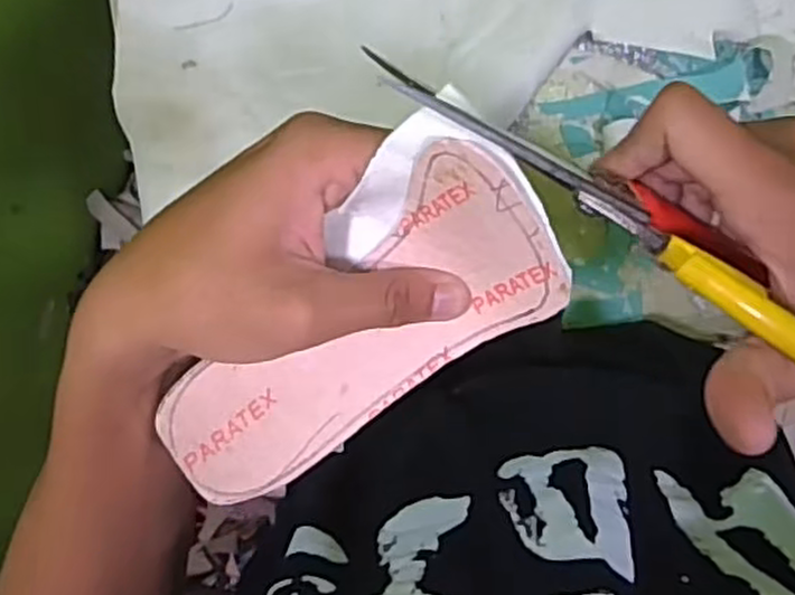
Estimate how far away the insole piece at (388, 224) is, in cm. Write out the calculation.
Edge pixels: (156, 429), (531, 184)
Physical size: about 15.0 cm
Size in the image = sqrt((531 - 156)^2 + (429 - 184)^2) = 448 px
Focal length: about 820 px
Depth = focal length * physical size / size in the image = 820 * 15.0 / 448 = 27.5 cm
